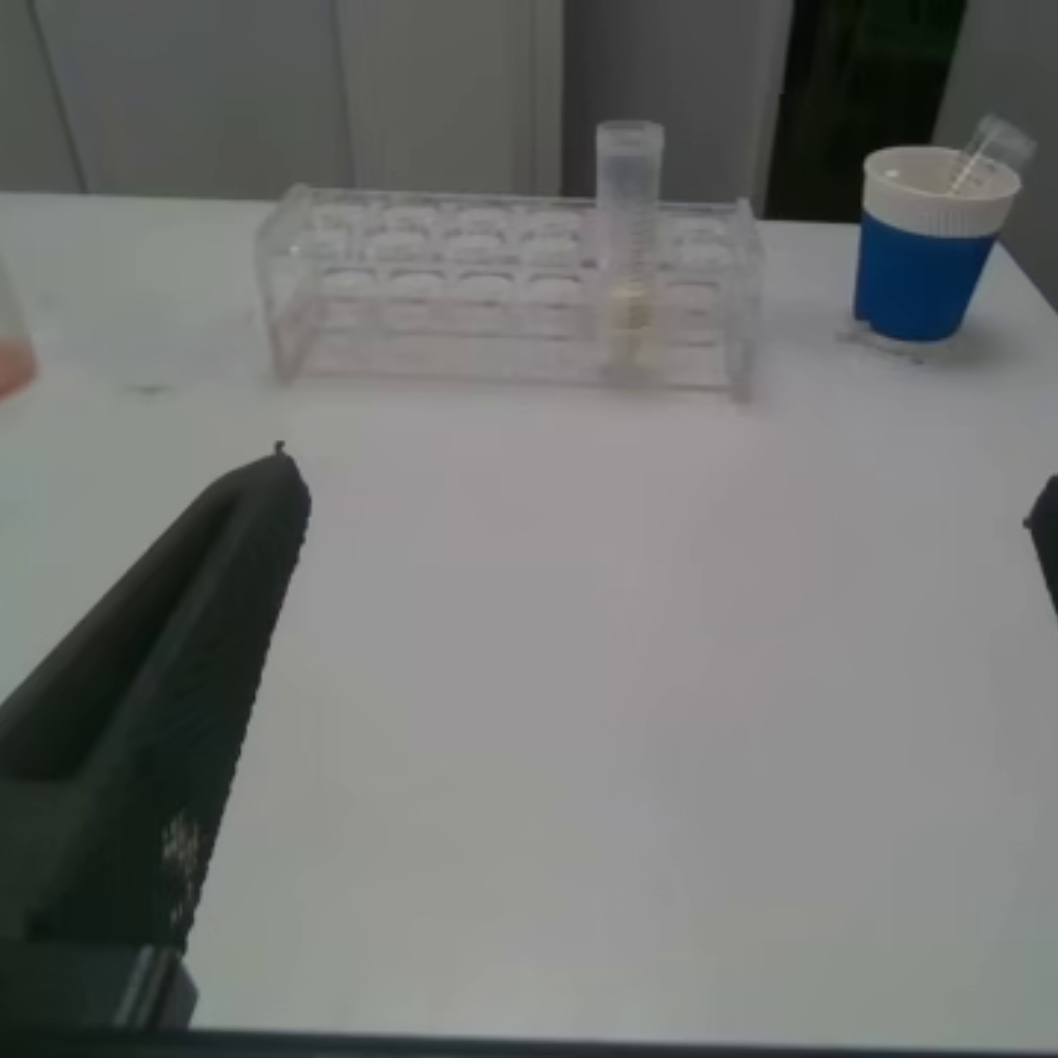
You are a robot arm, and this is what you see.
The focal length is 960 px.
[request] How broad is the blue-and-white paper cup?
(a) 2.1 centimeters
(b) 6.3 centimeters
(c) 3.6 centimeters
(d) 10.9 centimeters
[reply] b
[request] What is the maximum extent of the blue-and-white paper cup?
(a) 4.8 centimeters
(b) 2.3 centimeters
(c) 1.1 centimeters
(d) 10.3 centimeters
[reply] d
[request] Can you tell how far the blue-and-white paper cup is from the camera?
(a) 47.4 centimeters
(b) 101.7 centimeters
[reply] a
